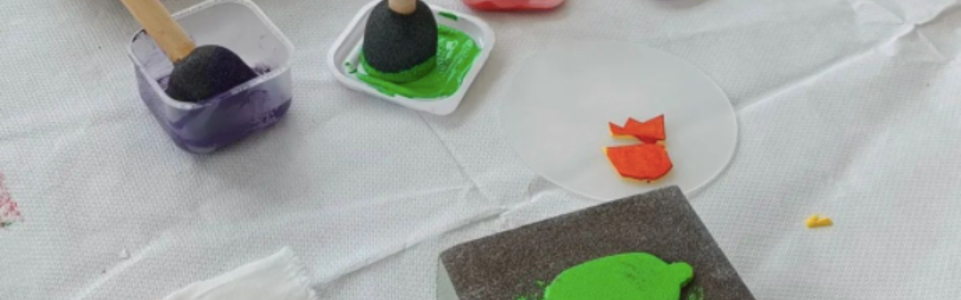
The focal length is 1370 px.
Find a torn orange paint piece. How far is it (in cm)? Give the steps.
Position in the image: (640, 161)
Edges: (607, 157), (672, 165)
Span in pixels = sqrt((672 - 607)**2 + (165 - 157)**2) = 65 px
Physical span ~ 3.2 cm
Depth = focal length * physical span / span in pixels = 1370 * 3.2 / 65 = 67.4 cm
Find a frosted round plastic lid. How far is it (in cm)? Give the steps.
Position in the image: (614, 93)
Edges: (503, 105), (737, 130)
Span in pixels = sqrt((737 - 503)**2 + (130 - 105)**2) = 235 px
Physical span ~ 11.9 cm
Depth = focal length * physical span / span in pixels = 1370 * 11.9 / 235 = 69.4 cm
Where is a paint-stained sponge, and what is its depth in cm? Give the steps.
Position in the image: (207, 74)
Edges: (167, 87), (246, 63)
Span in pixels = sqrt((246 - 167)**2 + (87 - 63)**2) = 83 px
Physical span ~ 3.8 cm
Depth = focal length * physical span / span in pixels = 1370 * 3.8 / 83 = 62.7 cm
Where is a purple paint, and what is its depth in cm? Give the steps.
Position in the image: (219, 113)
Edges: (157, 119), (288, 106)
Span in pixels = sqrt((288 - 157)**2 + (119 - 106)**2) = 132 px
Physical span ~ 6.2 cm
Depth = focal length * physical span / span in pixels = 1370 * 6.2 / 132 = 64.3 cm
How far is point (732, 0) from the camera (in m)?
0.761
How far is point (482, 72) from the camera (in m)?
0.708
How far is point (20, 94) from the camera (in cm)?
67.2
